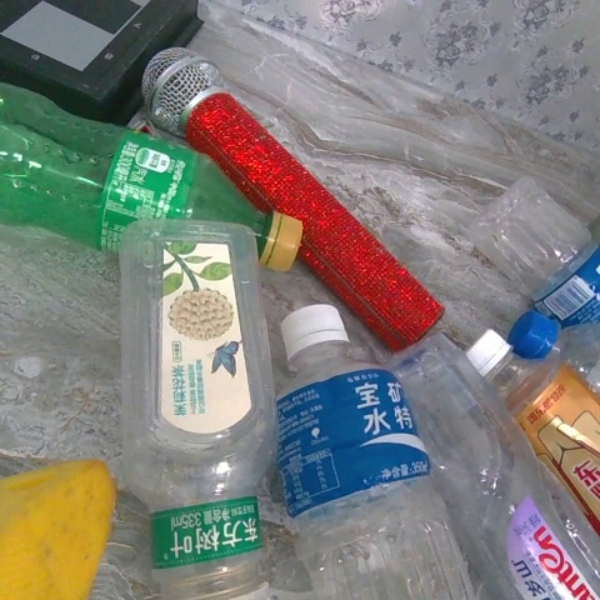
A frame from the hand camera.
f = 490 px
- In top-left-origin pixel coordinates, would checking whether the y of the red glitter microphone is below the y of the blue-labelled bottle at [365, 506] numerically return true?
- yes
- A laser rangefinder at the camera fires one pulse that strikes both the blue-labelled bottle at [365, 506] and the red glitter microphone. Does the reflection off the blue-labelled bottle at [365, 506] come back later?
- no
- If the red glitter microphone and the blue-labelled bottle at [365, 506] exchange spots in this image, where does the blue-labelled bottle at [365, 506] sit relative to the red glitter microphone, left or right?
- left
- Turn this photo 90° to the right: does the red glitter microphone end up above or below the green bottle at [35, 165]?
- below
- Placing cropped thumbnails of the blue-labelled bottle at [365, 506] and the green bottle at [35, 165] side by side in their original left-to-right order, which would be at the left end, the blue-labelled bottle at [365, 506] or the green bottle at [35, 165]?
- the green bottle
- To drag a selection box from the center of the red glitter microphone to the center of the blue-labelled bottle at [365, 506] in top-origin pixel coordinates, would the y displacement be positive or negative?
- positive
